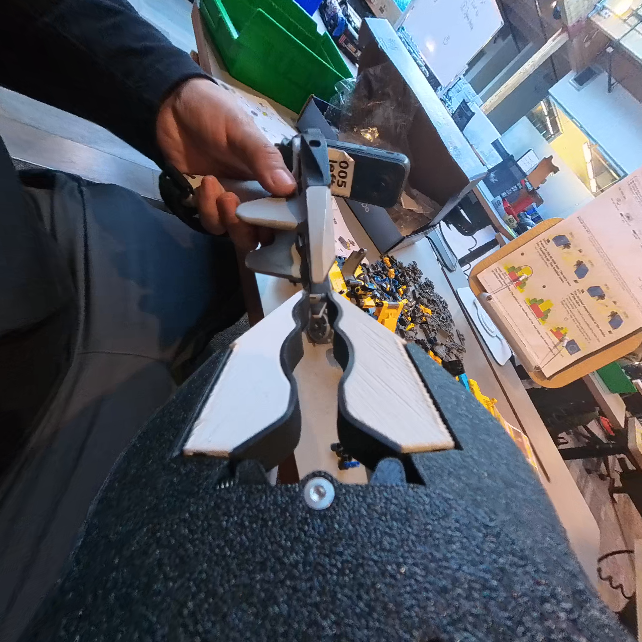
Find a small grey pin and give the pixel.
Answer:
(315, 298)

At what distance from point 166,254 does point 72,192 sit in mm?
114

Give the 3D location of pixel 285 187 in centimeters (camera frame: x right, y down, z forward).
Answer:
(-2.3, -8.7, 17.5)

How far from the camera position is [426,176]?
54.5cm

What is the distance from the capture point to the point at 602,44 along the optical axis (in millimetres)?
4652

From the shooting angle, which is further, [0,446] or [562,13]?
[562,13]

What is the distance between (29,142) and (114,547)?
133.9 centimetres

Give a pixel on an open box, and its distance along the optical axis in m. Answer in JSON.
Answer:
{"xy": [428, 144], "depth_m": 0.497}

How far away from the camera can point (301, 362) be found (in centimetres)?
28.7

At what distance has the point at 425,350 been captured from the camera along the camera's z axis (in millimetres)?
463

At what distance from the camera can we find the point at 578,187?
178.31 inches

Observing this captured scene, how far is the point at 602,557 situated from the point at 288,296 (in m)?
3.23

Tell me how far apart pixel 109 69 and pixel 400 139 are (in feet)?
1.62

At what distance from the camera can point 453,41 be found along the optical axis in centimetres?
253.9

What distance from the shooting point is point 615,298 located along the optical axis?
0.57 metres

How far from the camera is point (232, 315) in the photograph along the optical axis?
0.42m

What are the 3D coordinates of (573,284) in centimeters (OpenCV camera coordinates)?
(54.6, -8.0, 58.3)

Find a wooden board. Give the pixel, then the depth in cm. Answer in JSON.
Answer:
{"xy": [479, 275], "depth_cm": 61.2}

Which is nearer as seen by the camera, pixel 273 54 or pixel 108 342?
pixel 108 342

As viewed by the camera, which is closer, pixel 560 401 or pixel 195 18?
pixel 195 18
